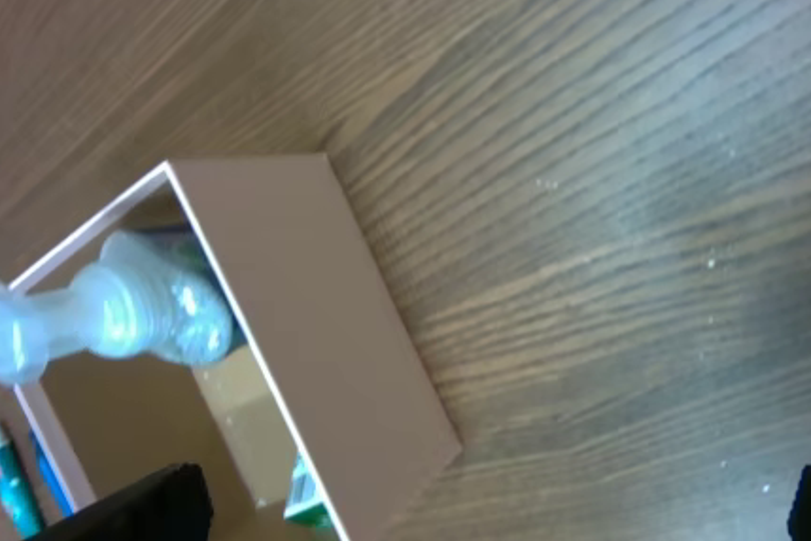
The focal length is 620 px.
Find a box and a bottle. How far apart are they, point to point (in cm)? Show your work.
Box: at (322, 394), depth ≈ 27.5 cm
Bottle: at (138, 305), depth ≈ 25.5 cm
Difference across the image ≈ 8.2 cm
Depth difference = 27.5 − 25.5 = 2.0 cm
Distance = √(difference across the image² + depth difference²) = √(8.2² + 2.0²) = 8.4 cm
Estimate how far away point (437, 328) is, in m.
0.341
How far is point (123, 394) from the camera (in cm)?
38.6
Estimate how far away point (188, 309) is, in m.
0.268
